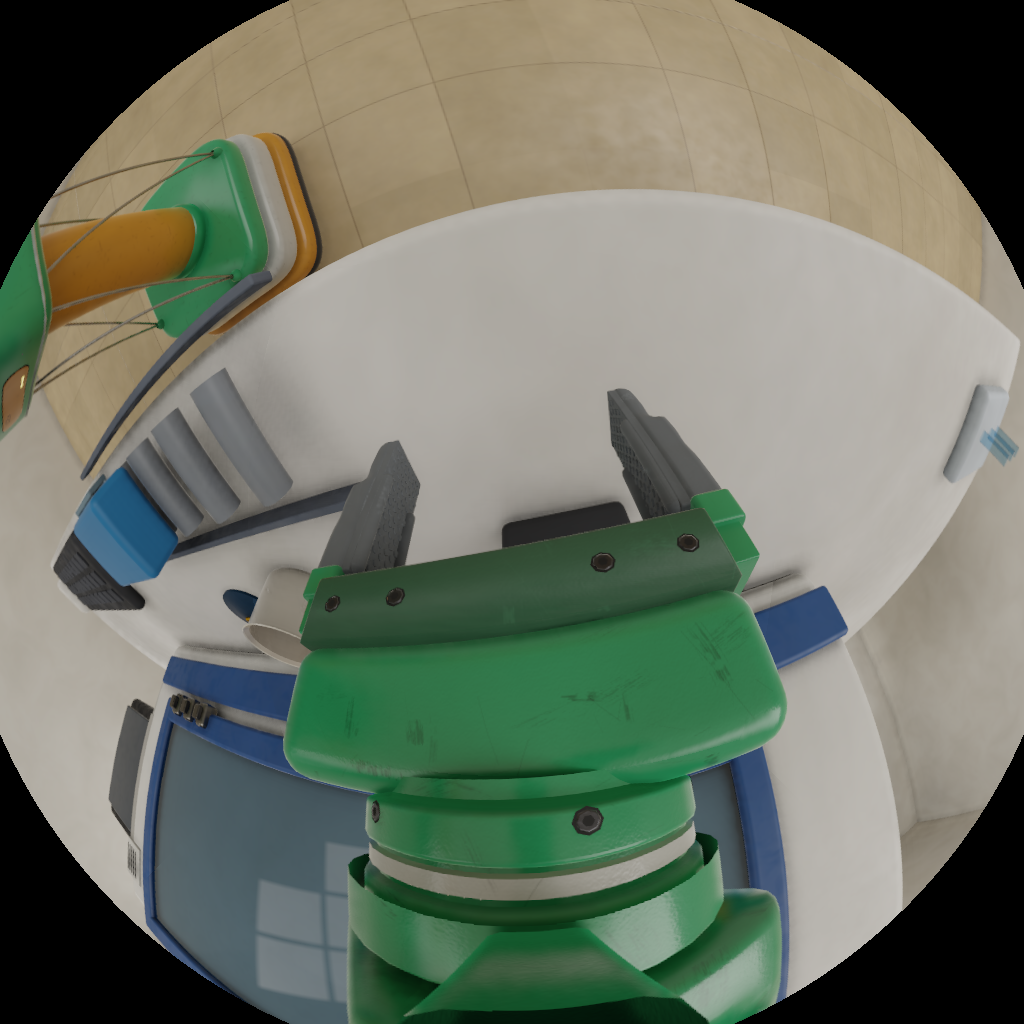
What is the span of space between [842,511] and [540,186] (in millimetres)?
907

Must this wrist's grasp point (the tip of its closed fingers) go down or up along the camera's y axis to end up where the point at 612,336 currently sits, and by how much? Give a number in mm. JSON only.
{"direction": "up", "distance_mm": 69}

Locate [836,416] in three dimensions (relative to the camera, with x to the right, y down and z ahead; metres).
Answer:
(0.301, -0.088, 0.199)

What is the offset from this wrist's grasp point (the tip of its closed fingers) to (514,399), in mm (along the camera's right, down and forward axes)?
(4, -36, 49)

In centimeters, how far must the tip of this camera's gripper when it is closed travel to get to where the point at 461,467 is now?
8.8

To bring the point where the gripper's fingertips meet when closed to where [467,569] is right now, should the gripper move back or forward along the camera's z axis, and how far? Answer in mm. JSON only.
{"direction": "back", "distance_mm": 82}

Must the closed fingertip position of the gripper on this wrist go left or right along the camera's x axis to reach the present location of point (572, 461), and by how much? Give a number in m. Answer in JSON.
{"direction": "right", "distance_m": 0.045}

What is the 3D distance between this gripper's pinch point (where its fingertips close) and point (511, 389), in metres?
0.060

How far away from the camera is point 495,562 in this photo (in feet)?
0.223

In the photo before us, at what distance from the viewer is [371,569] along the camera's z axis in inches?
4.06

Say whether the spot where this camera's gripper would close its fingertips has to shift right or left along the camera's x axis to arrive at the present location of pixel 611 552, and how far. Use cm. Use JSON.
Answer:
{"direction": "right", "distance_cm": 2.2}

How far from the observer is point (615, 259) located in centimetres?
14.0

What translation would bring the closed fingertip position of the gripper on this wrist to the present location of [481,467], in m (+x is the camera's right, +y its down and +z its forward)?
(-0.019, 0.002, 0.082)

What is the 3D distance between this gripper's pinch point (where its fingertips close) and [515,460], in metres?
0.080

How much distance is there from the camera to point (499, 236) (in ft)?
0.433

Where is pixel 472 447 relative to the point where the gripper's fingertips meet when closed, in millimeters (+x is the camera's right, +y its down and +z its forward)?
(-24, -10, 71)

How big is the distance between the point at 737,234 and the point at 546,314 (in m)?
0.136

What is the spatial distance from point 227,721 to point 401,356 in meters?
0.626

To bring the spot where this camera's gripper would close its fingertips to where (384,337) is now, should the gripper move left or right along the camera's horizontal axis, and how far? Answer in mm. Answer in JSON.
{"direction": "left", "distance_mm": 71}

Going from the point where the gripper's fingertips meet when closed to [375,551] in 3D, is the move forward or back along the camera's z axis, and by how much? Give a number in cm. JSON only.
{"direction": "back", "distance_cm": 4.2}
